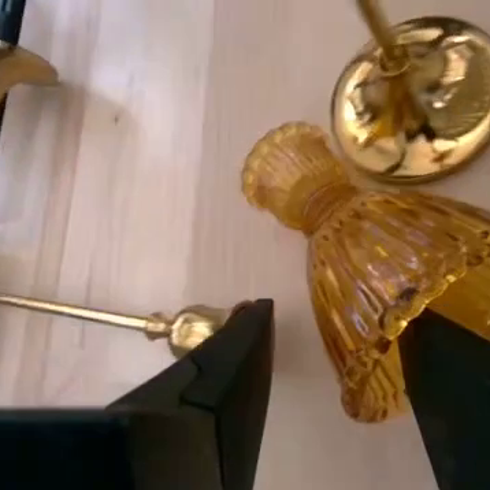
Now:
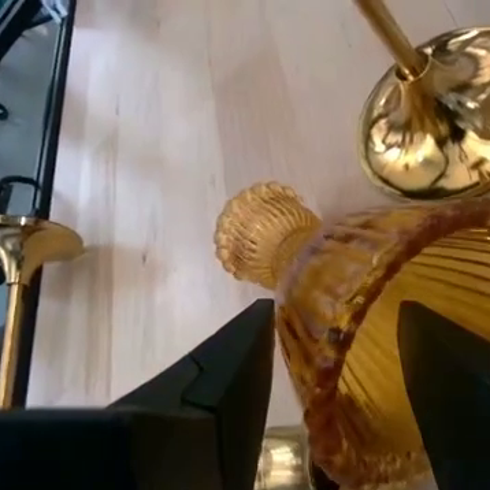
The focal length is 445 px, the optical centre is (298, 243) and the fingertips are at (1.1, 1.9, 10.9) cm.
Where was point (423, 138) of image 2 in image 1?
[393, 129]
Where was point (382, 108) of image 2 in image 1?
[361, 78]
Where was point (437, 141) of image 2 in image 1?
[407, 135]
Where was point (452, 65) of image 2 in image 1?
[425, 59]
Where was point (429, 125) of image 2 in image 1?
[405, 120]
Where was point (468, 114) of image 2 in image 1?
[435, 113]
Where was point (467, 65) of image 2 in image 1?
[438, 63]
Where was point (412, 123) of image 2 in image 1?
[385, 111]
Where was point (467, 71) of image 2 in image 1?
[437, 70]
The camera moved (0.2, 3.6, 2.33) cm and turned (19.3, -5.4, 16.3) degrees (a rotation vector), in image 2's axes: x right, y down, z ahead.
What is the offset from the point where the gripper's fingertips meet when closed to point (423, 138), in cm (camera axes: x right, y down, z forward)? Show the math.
In image 1: (393, 129)
Lens distortion: small
With the camera's turn undone = (393, 129) rotated by (-19.3, 5.4, -16.3) degrees = (419, 251)
Parallax in y = 251 − 138 = 113 px
Pixels from centre = 251 − 243 = 8 px
Depth = (focal length × move down − pixels from centre × move ahead) / parallax = (445 × 3.6 − 8 × 2.33) / 113 = (1602 − 18.64) / 113 = 1583.36 / 113 = 14.0 cm
Right of the camera = (x − centre x) × depth / focal length = (423 − 298) × 14.0 / 445 = 3.9 cm
Down from the camera = (y − centre y) × depth / focal length = (138 − 243) × 14.0 / 445 = -3.3 cm
From the fingertips = (right, down, depth) − fingertips = (3.9, -3.3, 14.0) − (1.1, 1.9, 10.9) = (2.8, -5.2, 3.1) cm
Would closing now pinch that exact spot? no
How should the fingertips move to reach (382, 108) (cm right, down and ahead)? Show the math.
In image 1: (361, 78)
Lens distortion: small
With the camera's turn undone = (361, 78) rotated by (-19.3, 5.4, -16.3) degrees = (373, 216)
Parallax in y = 216 − 108 = 108 px
Pixels from centre = 216 − 243 = -27 px
Depth = (focal length × move down − pixels from centre × move ahead) / parallax = (445 × 3.6 − (-27) × 2.33) / 108 = (1602 − (-62.91)) / 108 = 1664.91 / 108 = 15.4 cm
Right of the camera = (x − centre x) × depth / focal length = (382 − 298) × 15.4 / 445 = 2.9 cm
Down from the camera = (y − centre y) × depth / focal length = (108 − 243) × 15.4 / 445 = -4.7 cm
From the fingertips = (right, down, depth) − fingertips = (2.9, -4.7, 15.4) − (1.1, 1.9, 10.9) = (1.8, -6.6, 4.5) cm
Would closing now pinch that exact spot? no
